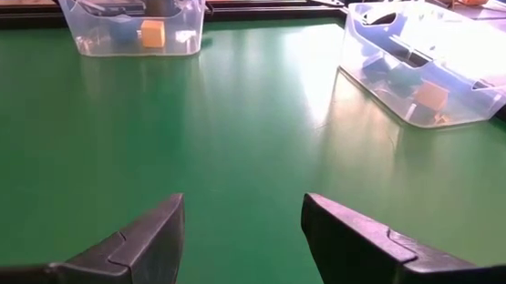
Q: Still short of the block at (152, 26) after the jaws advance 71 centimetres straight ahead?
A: No
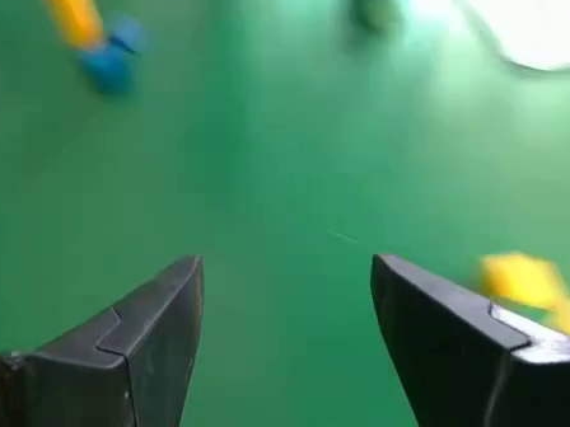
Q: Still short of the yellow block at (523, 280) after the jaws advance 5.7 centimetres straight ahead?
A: Yes
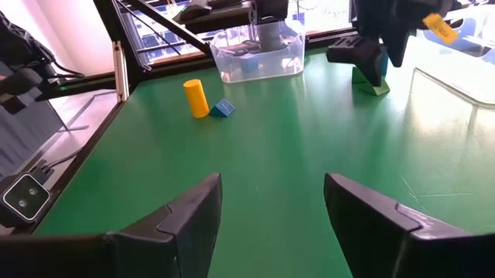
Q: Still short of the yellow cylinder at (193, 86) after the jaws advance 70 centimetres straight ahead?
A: No
